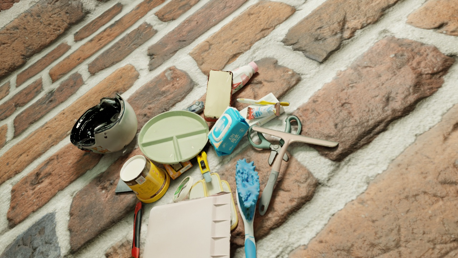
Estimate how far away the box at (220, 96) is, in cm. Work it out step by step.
Endpoints: (221, 70), (215, 122)
True span: about 16.9 cm
Span in the image = sqrt((221 - 215)^2 + (122 - 70)^2) = 52 px
Focal length: about 330 px
Distance = focal length * true span / span in the image = 330 * 16.9 / 52 = 107.2 cm
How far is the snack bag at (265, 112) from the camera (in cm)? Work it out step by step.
Endpoints: (246, 113), (280, 109)
True span: about 10.2 cm
Span in the image = sqrt((280 - 246)^2 + (113 - 109)^2) = 34 px
Distance = focal length * true span / span in the image = 330 * 10.2 / 34 = 99.0 cm
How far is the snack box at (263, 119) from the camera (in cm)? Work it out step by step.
Endpoints: (245, 120), (278, 100)
True span: about 12.0 cm
Span in the image = sqrt((278 - 245)^2 + (120 - 100)^2) = 39 px
Distance = focal length * true span / span in the image = 330 * 12.0 / 39 = 101.5 cm
